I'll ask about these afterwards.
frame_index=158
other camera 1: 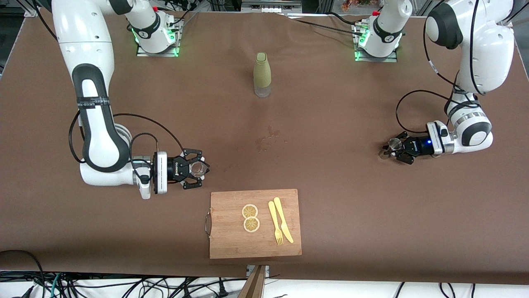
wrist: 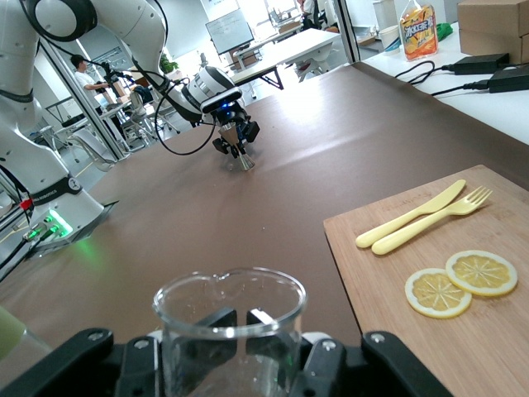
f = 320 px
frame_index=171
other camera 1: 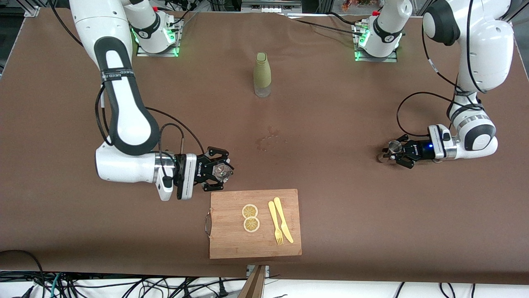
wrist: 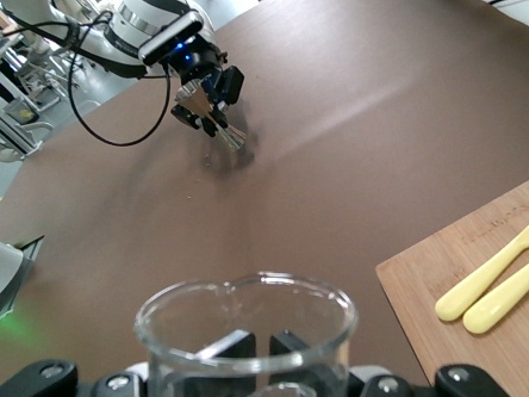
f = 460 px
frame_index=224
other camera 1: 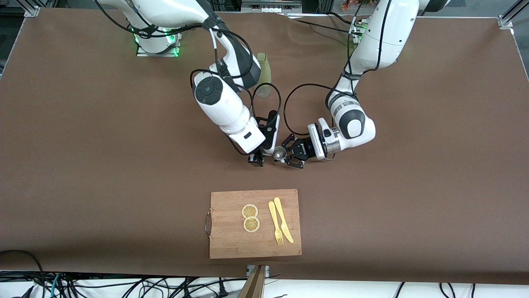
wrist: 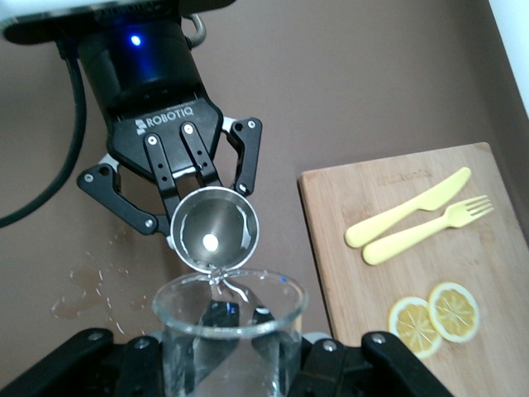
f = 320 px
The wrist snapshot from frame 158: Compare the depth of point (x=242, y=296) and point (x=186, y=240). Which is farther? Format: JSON {"estimate": "point (x=186, y=240)"}
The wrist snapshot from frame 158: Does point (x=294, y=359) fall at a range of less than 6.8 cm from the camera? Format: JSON {"estimate": false}
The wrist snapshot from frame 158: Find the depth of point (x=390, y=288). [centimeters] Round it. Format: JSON {"estimate_cm": 33}
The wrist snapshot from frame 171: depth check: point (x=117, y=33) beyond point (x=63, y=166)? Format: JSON {"estimate": false}
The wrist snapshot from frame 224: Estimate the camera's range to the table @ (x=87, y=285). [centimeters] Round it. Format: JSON {"estimate_cm": 32}
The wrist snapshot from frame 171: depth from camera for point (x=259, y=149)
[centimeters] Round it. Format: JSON {"estimate_cm": 75}
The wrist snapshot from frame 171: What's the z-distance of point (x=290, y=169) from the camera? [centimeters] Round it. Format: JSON {"estimate_cm": 67}
